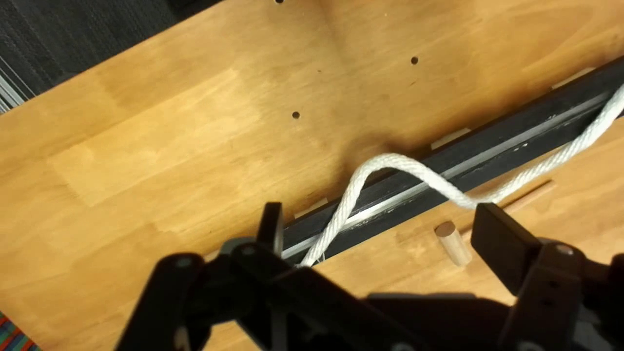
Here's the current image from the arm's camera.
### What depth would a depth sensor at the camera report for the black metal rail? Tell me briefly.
Approximately 42.8 centimeters.

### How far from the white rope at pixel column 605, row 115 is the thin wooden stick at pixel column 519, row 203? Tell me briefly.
Just about 15.9 centimeters.

